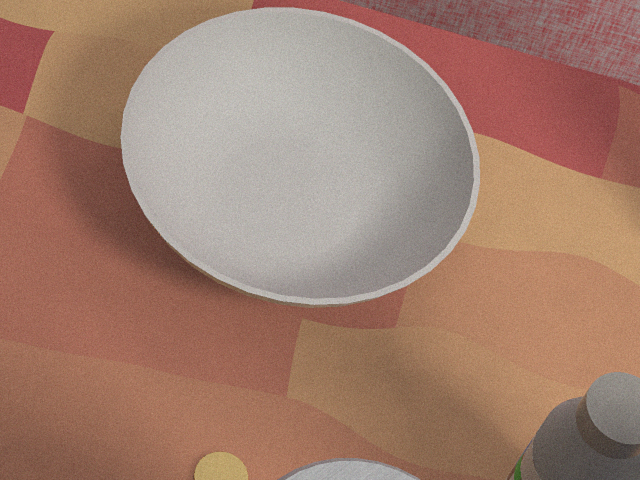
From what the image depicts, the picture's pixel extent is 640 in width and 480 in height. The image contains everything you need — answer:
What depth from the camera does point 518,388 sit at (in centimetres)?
72.1

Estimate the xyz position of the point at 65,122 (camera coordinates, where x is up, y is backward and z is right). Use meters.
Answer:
(0.056, -0.756, -0.121)

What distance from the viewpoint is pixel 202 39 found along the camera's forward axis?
74.8 cm

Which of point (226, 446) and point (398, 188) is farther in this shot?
point (398, 188)

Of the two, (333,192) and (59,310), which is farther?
(333,192)

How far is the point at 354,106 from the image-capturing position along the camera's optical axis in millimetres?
774

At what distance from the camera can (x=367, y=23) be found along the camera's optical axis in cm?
82.4

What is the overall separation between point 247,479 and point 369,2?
0.44m

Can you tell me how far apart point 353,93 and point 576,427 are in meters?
0.24

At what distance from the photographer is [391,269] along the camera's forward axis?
28.40 inches

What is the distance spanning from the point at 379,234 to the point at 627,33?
330 millimetres

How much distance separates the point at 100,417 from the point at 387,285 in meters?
0.14

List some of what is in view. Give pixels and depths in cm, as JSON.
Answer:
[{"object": "bowl", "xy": [300, 157], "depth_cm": 76.5}]

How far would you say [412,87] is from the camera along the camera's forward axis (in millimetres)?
763

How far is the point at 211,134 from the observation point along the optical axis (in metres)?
0.76

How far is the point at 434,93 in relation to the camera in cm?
75.6

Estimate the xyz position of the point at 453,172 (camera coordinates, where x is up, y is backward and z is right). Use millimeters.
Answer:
(32, -742, 62)

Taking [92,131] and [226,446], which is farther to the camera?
[92,131]
